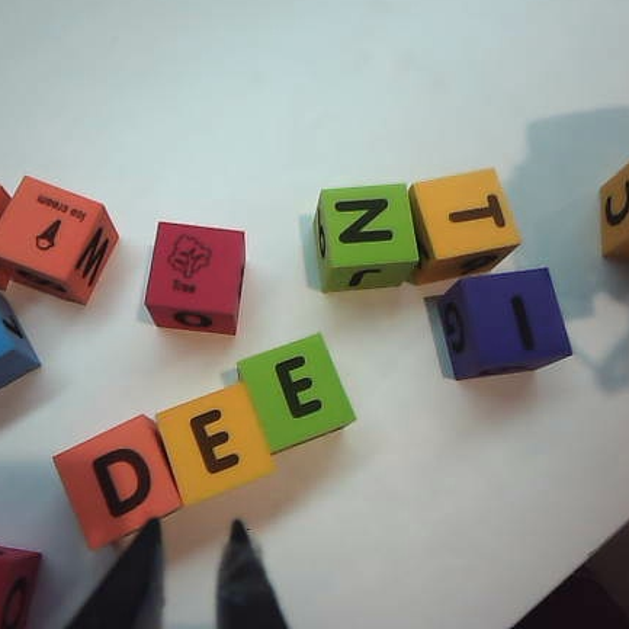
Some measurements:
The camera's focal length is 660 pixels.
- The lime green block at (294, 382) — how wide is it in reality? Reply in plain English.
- For the lime green block at (294, 382), the width is 4.7 cm.
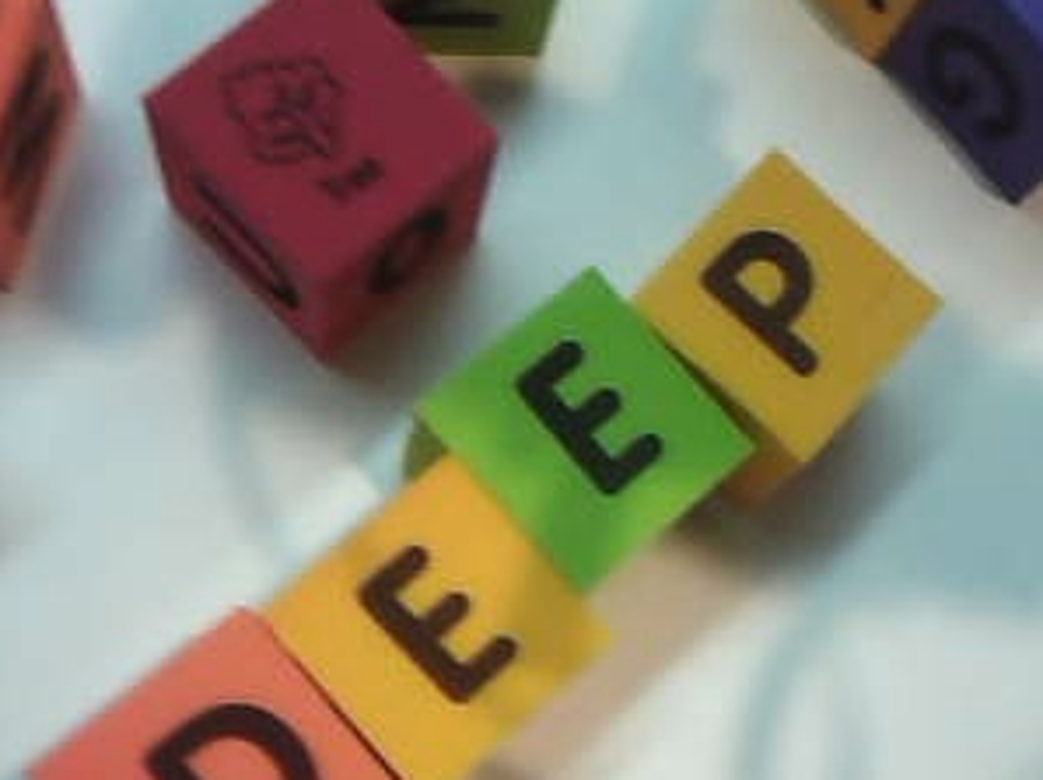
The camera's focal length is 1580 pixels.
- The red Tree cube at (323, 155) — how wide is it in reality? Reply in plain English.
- For the red Tree cube at (323, 155), the width is 6.3 cm.
